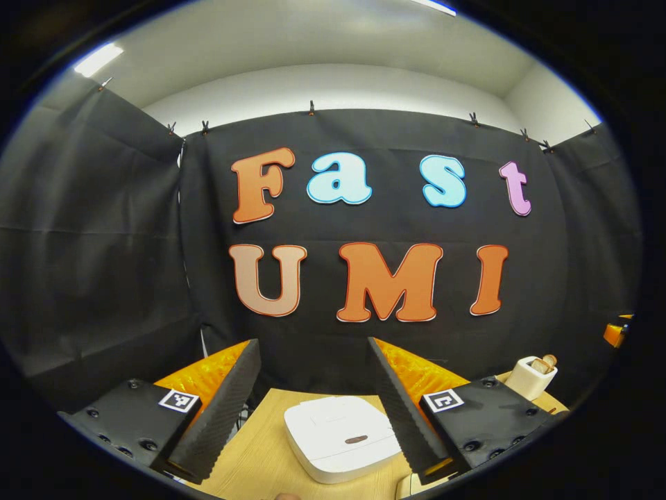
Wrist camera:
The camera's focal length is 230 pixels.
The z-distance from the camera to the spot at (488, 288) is 63.5 cm.
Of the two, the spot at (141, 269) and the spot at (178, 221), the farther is the spot at (178, 221).
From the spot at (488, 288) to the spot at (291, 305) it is 73.2 cm.
